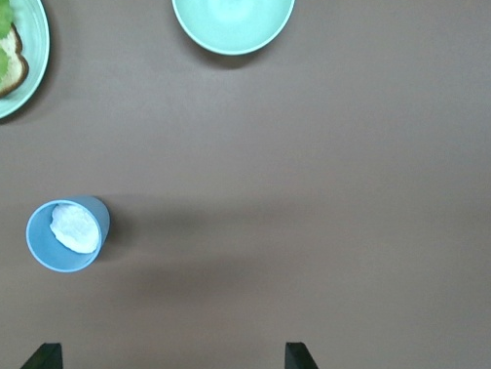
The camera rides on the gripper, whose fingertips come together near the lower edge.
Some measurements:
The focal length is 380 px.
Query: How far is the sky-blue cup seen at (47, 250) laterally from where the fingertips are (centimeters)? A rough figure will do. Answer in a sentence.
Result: Lining my fingers up with the sky-blue cup seen at (47, 250) takes a sideways move of 16 centimetres to the left.
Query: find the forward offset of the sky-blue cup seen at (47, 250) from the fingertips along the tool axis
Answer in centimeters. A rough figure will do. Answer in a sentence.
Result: For the fingertips to be even with the sky-blue cup seen at (47, 250), the arm must advance 26 centimetres.
